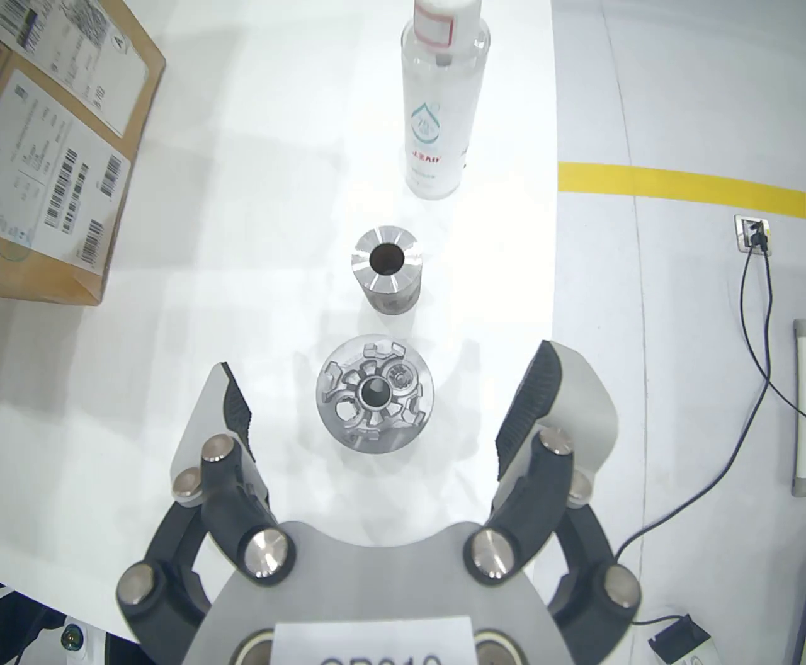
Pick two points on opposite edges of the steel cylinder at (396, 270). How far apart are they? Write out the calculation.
Actual size ≈ 3.7 cm
Endpoints: (352, 267), (421, 272)
Size in pixels = sqrt((421 - 352)^2 + (272 - 267)^2) = 69 px
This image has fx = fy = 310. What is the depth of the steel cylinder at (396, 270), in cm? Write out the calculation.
Depth = focal length * actual size / size in pixels = 310 * 3.7 / 69 = 16.6 cm
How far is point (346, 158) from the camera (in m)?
0.228
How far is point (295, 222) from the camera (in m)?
0.225
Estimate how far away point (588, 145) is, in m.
0.916
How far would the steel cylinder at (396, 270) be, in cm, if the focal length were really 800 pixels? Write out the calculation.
Depth = focal length * actual size / size in pixels = 800 * 3.7 / 69 = 42.9 cm
